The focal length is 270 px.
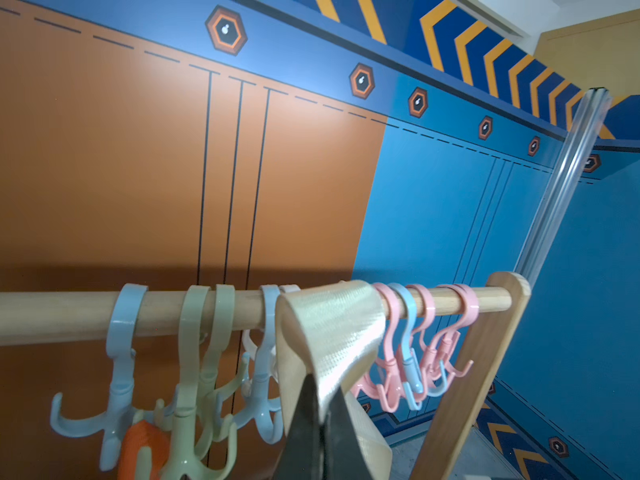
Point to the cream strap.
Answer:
(332,329)

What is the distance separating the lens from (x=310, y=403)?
0.255 feet

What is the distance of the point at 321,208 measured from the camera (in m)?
0.448

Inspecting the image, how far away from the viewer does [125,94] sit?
29.9 cm

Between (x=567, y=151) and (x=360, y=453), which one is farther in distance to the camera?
(x=567, y=151)

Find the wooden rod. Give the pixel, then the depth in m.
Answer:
[50, 311], 0.159 m

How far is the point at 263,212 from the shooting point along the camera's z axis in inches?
16.05

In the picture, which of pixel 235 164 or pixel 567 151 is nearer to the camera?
pixel 235 164

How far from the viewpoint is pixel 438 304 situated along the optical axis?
11.18 inches

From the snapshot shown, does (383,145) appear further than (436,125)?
No

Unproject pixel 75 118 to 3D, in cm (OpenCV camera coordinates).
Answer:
(-26.2, -12.3, 28.9)

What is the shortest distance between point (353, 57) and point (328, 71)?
0.044m

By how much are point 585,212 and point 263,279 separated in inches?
32.09

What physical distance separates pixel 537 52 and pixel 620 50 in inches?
21.78

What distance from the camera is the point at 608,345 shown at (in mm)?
634

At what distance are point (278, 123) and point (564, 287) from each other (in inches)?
32.73

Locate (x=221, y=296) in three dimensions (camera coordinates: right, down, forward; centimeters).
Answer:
(-7.3, 3.9, 20.1)

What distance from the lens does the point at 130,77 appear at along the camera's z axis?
29.6 cm

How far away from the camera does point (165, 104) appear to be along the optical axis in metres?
0.317
